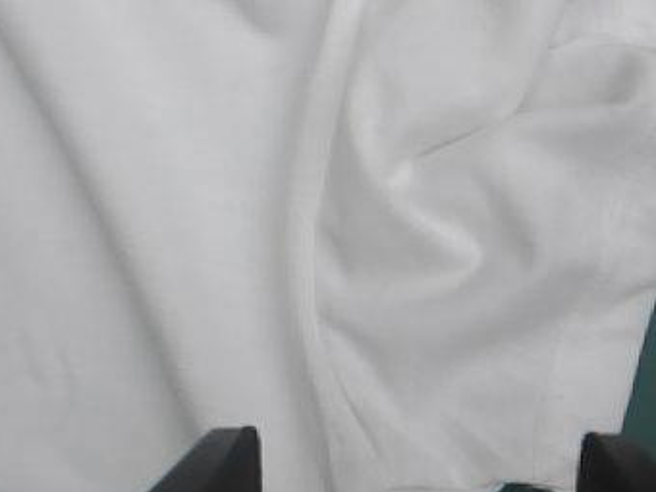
### Work out how far the T-shirt at (x=564, y=215) is from the camera's viewpoint. A rough figure will do.
26 cm

### From this vantage point, how far off is pixel (x=2, y=276)? A rough figure will do.
27 cm

### From the camera's point of view, is pixel (x=332, y=97) more than 57 cm away?
no

### Measure the straight-line distance from pixel (x=332, y=97) to the T-shirt at (x=564, y=215). A rough figure will do.
7 cm

### Give me the range from the camera to pixel (x=548, y=446). A rough figure will do.
25 cm

### How much distance separates the camera from pixel (x=109, y=155)? A rough figure will do.
27 cm

